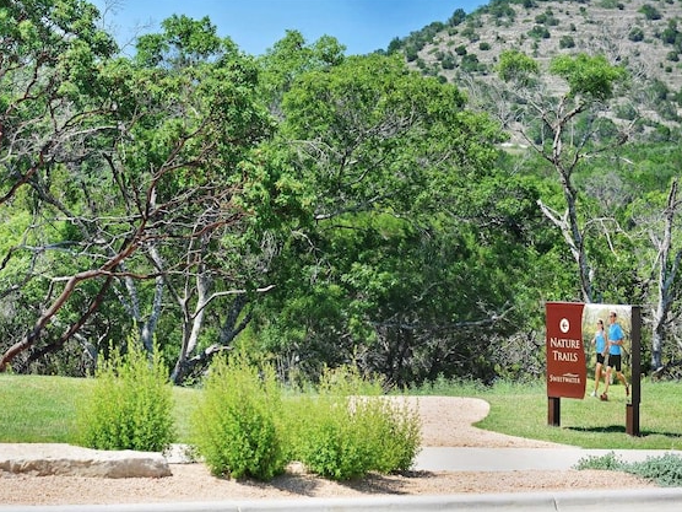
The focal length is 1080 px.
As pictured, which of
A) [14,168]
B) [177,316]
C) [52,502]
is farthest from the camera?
[177,316]

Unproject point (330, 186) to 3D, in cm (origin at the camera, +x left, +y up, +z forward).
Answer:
(28, 185, 2855)

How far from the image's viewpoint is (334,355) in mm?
29250

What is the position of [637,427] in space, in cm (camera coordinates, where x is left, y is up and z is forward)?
(-429, -249, 1560)

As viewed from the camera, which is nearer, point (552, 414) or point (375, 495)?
point (375, 495)

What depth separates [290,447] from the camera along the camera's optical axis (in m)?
10.7

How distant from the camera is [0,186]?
26959mm

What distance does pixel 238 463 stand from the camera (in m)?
10.2

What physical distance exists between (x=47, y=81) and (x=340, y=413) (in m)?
18.2

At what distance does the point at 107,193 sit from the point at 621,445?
18377 millimetres

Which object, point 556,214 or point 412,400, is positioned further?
point 556,214

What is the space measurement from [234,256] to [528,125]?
52.3ft

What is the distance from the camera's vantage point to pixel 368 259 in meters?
29.5

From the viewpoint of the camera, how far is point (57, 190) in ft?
95.2

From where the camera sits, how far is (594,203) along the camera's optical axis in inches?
1458

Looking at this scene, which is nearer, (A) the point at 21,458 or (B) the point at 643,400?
(A) the point at 21,458

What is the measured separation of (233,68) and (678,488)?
1827 centimetres

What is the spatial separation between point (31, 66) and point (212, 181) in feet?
17.1

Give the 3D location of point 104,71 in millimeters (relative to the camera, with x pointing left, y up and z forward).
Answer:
(5455, 4250, 24869)

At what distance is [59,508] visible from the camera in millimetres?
8740

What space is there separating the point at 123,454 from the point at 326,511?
2148 mm

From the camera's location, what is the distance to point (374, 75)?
2900 centimetres

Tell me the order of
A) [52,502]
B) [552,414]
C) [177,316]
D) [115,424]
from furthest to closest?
[177,316], [552,414], [115,424], [52,502]
